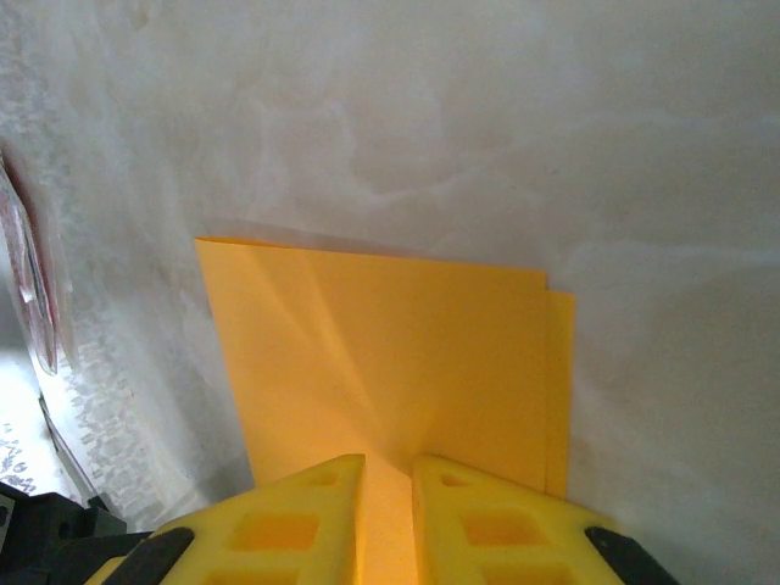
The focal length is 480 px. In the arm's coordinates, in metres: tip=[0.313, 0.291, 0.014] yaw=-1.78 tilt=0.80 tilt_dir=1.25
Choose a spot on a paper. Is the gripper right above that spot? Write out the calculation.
Paper: at (401, 355)
Going straight down, the gripper lands at: (405, 470)
Offset right in the image: about 0.000 m
Offset up in the image: about 0.025 m
Image right, in the arm's axes = (cos(yaw), sin(yaw)) = (cos(-1.78), sin(-1.78)) = (-0.208, -0.978)
Image up, in the arm's axes = (-sin(yaw), cos(yaw)) = (0.978, -0.208)
Move = offset right * image right + offset up * image up = 0.000 * (-0.208, -0.978) + 0.025 * (0.978, -0.208) = (0.024, -0.005) m
Goal = tip + move = (0.313, 0.291) + (0.024, -0.005) = (0.337, 0.286) m
Distance to move = sqrt(0.024^2 + (-0.005)^2) = 0.025 m
Lined up (within 0.02 m)? 0.025 >= 0.02, so no
